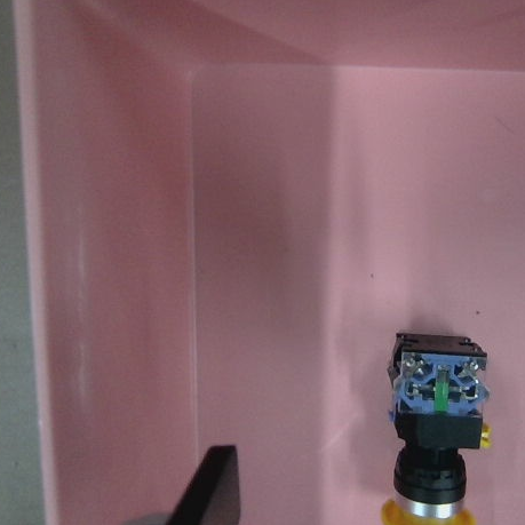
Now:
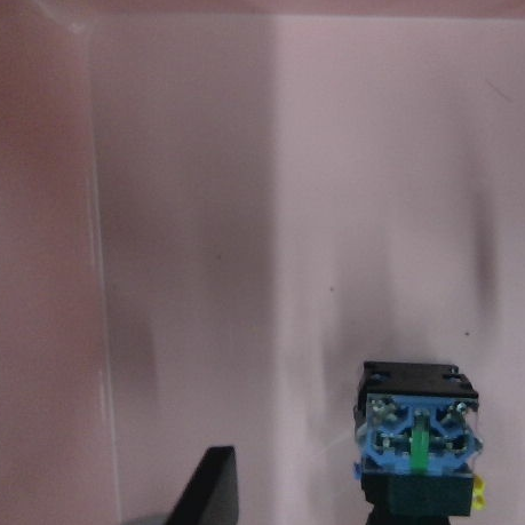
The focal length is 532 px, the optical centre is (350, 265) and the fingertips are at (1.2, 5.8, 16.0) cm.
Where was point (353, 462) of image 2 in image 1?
[387, 411]
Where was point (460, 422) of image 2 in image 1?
[472, 375]
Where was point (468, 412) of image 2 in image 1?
[478, 370]
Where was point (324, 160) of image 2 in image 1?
[370, 177]
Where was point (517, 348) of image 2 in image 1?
[517, 324]
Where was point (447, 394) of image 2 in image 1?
[463, 353]
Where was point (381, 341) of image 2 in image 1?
[410, 318]
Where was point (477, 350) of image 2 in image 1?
[485, 326]
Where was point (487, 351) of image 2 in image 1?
[493, 327]
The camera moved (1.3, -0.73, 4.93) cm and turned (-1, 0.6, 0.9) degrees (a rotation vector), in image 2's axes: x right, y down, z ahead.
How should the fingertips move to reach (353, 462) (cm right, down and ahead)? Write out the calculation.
In image 1: (387, 411)
Lens distortion: small
Without the rotation = (387, 411) rotated by (1, -0.6, -0.9) degrees = (383, 400)
Disparity in y = 400 − 462 = -62 px
Pixels from centre = 400 − 265 = 135 px
Depth = (focal length × move down − pixels from centre × move ahead) / disparity = (532 × (-0.73) − 135 × 4.93) / (-62) = (-388.36 − 665.55) / (-62) = -1053.91 / (-62) = 17.0 cm
Right of the camera = (x − centre x) × depth / focal length = (353 − 350) × 17.0 / 532 = 0.1 cm
Down from the camera = (y − centre y) × depth / focal length = (462 − 265) × 17.0 / 532 = 6.3 cm
Offset = (right, down, depth) − fingertips = (0.1, 6.3, 17.0) − (1.2, 5.8, 16.0) = (-1.1, 0.5, 1.0) cm
Between the fingers? maybe
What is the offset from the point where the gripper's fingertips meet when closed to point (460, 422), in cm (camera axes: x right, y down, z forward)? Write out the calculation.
In image 1: (472, 375)
Lens distortion: small
Without the rotation = (472, 375) rotated by (1, -0.6, -0.9) degrees = (467, 363)
Disparity in y = 363 − 422 = -59 px
Pixels from centre = 363 − 265 = 98 px
Depth = (focal length × move down − pixels from centre × move ahead) / disparity = (532 × (-0.73) − 98 × 4.93) / (-59) = (-388.36 − 483.14) / (-59) = -871.5 / (-59) = 14.8 cm
Right of the camera = (x − centre x) × depth / focal length = (460 − 350) × 14.8 / 532 = 3.1 cm
Down from the camera = (y − centre y) × depth / focal length = (422 − 265) × 14.8 / 532 = 4.4 cm
Offset = (right, down, depth) − fingertips = (3.1, 4.4, 14.8) − (1.2, 5.8, 16.0) = (1.9, -1.4, -1.2) cm
Between the fingers? maybe
